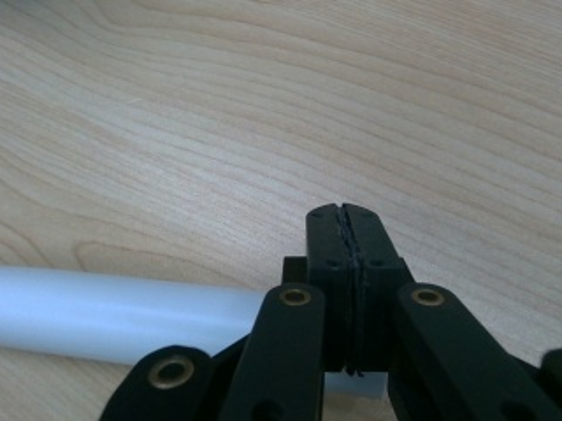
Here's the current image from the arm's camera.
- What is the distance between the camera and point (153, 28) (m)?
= 0.177
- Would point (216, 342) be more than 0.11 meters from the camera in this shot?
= no
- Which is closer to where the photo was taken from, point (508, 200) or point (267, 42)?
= point (508, 200)
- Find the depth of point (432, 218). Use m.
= 0.129
